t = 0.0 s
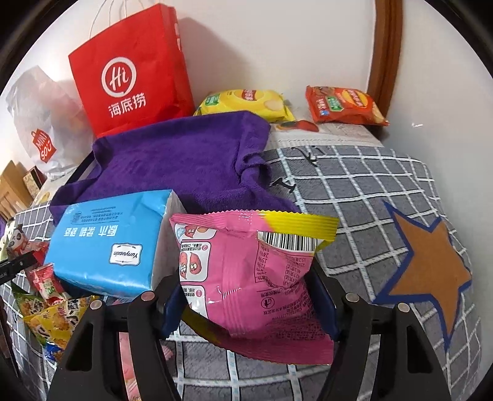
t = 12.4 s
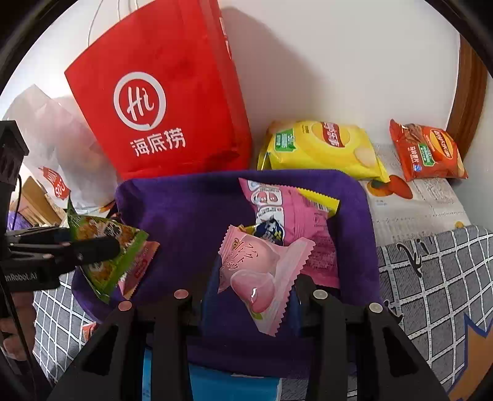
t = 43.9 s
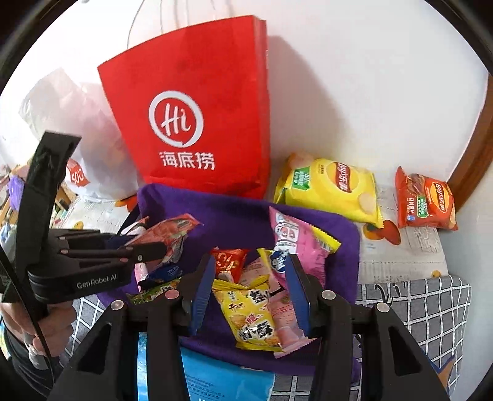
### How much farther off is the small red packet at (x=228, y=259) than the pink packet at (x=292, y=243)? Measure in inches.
1.2

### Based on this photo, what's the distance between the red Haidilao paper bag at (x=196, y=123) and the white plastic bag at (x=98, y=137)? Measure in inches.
8.2

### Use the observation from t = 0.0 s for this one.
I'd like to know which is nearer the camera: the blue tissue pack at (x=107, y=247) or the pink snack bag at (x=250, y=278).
pink snack bag

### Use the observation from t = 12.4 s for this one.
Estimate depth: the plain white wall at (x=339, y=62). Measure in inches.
8.1

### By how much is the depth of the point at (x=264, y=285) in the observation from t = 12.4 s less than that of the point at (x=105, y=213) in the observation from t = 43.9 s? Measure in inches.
8.9

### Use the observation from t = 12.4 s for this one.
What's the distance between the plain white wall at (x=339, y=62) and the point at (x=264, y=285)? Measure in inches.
12.6

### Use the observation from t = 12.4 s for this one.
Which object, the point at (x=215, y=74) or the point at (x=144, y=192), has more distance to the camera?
point at (x=144, y=192)

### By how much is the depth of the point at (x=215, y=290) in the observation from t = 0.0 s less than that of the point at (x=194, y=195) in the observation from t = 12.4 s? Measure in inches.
7.2

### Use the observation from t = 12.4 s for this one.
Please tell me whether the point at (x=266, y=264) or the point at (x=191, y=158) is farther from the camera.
point at (x=191, y=158)

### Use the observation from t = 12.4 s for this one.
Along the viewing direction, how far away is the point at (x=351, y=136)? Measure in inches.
9.6

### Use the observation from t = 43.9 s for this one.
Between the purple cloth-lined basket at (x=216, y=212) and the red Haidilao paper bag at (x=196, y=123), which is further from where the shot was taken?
purple cloth-lined basket

